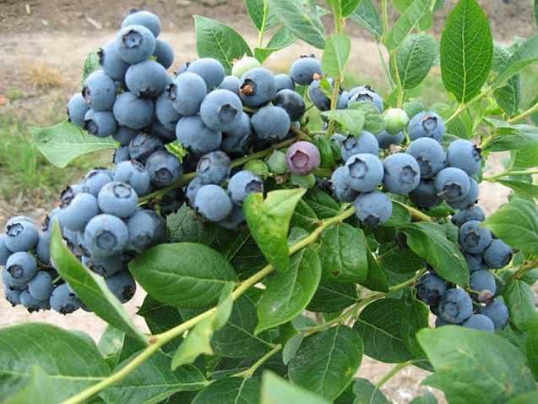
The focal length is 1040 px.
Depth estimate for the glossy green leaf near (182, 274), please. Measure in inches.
~16.0 inches
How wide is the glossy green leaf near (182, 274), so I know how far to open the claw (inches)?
~1.0 inches
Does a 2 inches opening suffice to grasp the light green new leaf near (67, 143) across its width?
Yes
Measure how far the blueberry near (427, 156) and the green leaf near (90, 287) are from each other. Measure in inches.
~5.6 inches
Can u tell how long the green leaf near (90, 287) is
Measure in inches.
~1.9 inches
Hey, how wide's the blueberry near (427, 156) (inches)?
~0.6 inches
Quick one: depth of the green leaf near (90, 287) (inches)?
~14.7 inches
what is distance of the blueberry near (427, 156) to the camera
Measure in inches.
~16.3 inches
